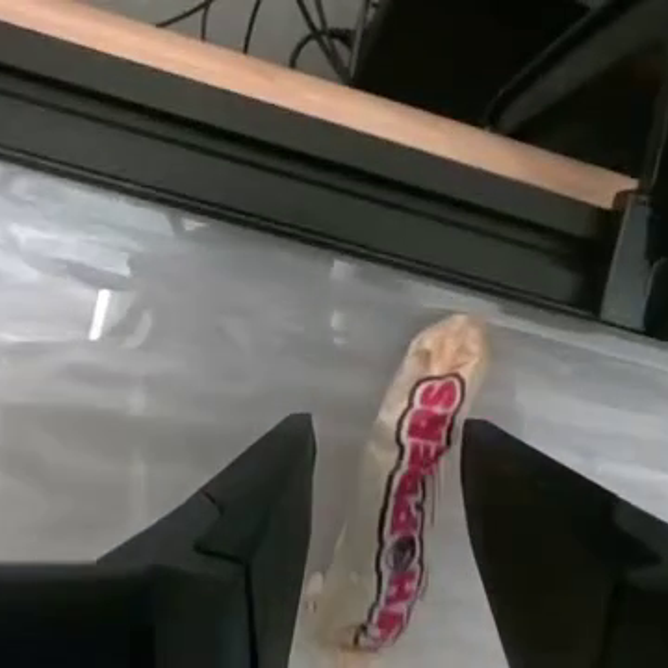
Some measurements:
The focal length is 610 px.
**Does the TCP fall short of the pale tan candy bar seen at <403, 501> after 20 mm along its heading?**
No.

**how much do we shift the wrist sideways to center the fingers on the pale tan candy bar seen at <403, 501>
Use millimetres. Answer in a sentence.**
The horizontal offset in the image from the tool tip to the pale tan candy bar seen at <403, 501> is 4 mm right.

